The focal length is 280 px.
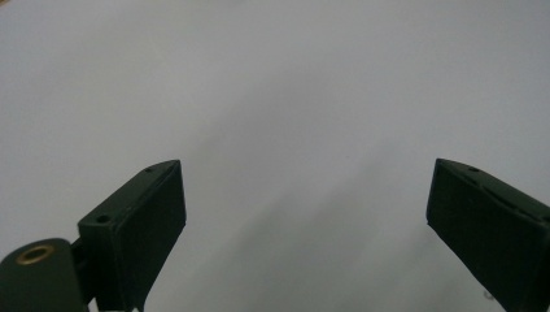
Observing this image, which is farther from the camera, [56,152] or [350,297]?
[56,152]

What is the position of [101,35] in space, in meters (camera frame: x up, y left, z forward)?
(0.098, 0.142, 0.228)

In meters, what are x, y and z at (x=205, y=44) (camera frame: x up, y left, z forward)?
(0.079, 0.049, 0.199)

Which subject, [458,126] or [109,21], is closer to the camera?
[458,126]

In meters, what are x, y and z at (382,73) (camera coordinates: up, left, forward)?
(0.047, -0.061, 0.161)

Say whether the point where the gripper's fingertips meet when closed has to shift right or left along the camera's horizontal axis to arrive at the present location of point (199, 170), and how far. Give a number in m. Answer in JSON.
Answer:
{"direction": "left", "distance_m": 0.052}

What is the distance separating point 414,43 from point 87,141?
0.699 feet

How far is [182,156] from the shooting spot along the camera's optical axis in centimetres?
16.3

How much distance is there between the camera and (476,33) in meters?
0.160

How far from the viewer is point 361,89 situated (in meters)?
0.159

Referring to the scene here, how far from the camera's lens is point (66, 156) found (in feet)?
0.591

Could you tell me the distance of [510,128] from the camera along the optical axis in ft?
0.439

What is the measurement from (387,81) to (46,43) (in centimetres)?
27.7

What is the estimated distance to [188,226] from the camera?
144 mm

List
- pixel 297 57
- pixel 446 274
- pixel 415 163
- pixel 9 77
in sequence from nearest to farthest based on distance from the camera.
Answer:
pixel 446 274
pixel 415 163
pixel 297 57
pixel 9 77

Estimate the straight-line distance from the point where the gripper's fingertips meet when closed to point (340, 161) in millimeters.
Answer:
38

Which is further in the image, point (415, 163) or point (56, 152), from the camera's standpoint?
point (56, 152)

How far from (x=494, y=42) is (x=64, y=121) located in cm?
27.5

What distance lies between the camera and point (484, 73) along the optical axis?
14.9 cm

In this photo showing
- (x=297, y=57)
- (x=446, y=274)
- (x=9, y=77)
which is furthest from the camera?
(x=9, y=77)

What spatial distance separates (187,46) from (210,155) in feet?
0.308

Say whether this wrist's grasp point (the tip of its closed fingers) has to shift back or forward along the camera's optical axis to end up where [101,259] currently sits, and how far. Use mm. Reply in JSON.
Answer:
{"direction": "back", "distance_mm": 53}

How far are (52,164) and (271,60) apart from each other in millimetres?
156

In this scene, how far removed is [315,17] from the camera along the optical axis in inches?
7.47

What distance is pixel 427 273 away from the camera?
0.378 ft

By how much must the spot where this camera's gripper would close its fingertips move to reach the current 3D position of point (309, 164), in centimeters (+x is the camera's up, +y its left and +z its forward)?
(0.3, -0.8, 3.2)

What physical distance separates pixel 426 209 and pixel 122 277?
4.72 inches
